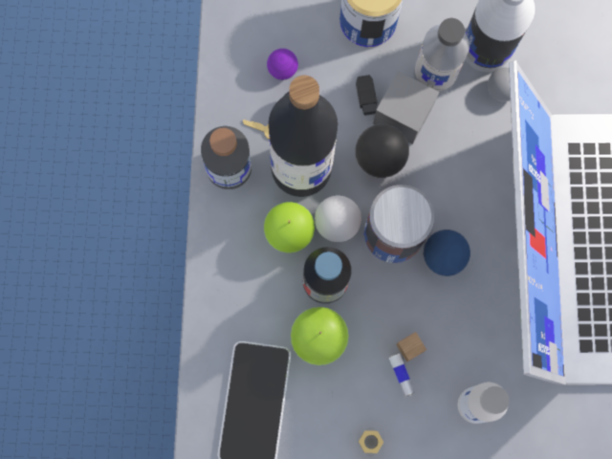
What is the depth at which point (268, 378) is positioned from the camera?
131.3cm

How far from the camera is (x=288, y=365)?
1316 millimetres

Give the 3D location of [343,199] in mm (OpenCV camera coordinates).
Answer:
(45, -36, 1317)

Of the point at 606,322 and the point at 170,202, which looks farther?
the point at 170,202

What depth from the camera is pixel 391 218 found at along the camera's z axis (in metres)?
1.250

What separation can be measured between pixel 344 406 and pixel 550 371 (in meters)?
0.251

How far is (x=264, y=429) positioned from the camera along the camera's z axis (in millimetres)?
1300

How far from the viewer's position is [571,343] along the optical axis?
132.2cm

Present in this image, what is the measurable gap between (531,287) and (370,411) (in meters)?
0.272

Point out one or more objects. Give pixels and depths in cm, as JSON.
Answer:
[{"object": "ball", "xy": [338, 218], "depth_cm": 130.4}, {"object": "plug", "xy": [366, 95], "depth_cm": 137.6}]

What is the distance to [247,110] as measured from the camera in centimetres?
138.8

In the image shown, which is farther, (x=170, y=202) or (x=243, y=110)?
(x=170, y=202)

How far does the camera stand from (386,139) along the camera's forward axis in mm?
1314

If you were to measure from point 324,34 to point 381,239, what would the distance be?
1.030 ft

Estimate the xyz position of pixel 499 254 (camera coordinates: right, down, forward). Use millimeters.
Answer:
(240, 31, 1355)

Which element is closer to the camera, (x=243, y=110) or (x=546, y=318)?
(x=546, y=318)

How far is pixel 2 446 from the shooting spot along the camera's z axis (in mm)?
1955

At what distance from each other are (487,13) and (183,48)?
95.5cm
